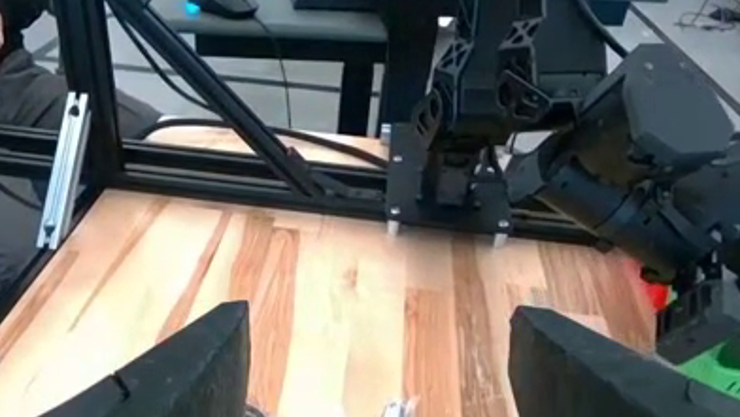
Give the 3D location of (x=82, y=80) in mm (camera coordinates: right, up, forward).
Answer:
(-276, 123, 567)

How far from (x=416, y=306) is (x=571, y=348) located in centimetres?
45.6

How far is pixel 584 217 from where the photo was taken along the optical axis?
43.6 centimetres

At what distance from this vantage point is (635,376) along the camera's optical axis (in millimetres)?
78

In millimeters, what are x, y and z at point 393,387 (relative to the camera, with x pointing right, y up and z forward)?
(17, -134, 458)

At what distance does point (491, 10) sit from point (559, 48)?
0.055 m

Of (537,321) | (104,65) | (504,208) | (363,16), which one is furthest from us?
(363,16)

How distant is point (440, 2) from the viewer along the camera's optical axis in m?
0.936

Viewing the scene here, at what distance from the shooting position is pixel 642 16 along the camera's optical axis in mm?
4521

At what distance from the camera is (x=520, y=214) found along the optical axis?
0.646 meters

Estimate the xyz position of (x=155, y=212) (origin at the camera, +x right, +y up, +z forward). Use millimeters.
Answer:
(-219, -4, 610)

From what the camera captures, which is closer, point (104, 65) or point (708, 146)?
point (708, 146)

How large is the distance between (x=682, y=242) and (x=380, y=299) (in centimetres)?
23.8

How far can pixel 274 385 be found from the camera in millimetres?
446

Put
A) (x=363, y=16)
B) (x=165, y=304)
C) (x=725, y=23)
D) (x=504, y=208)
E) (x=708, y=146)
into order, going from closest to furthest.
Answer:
(x=708, y=146), (x=165, y=304), (x=504, y=208), (x=363, y=16), (x=725, y=23)

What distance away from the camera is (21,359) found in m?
0.436

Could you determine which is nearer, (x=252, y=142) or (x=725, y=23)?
(x=252, y=142)

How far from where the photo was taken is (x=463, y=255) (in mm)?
605

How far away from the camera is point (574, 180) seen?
424mm

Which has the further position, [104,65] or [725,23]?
[725,23]

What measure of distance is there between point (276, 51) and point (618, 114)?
67.1 centimetres

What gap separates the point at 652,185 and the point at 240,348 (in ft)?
1.246

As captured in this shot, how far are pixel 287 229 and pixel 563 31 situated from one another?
0.312 metres
